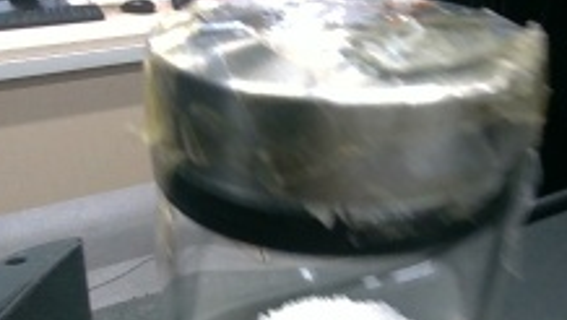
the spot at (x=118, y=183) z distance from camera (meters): 1.59
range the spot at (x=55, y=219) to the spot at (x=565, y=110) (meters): 1.71
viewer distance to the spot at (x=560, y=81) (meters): 1.29
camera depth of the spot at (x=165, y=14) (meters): 1.67
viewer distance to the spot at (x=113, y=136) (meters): 1.53
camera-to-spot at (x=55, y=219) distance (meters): 2.08
